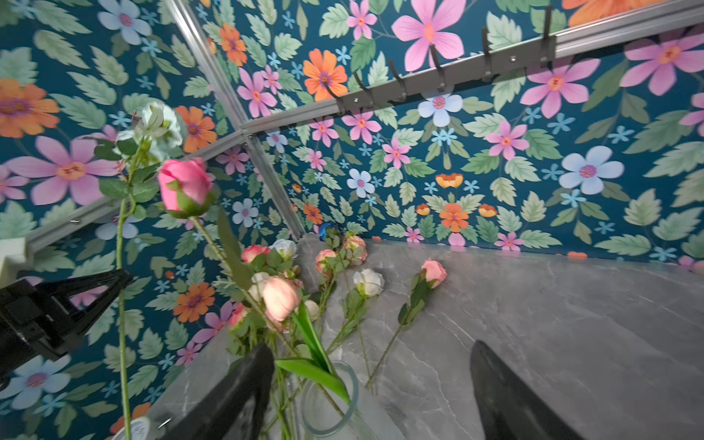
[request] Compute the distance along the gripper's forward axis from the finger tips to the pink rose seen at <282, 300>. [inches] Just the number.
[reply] 5.0
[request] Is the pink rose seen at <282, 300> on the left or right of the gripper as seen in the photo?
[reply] left
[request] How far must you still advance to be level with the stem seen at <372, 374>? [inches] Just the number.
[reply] 8.8
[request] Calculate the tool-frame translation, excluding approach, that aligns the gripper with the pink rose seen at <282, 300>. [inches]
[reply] 3.3 to the left, 3.9 down
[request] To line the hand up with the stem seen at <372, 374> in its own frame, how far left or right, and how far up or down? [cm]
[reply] 1.5 to the right, 36.7 down
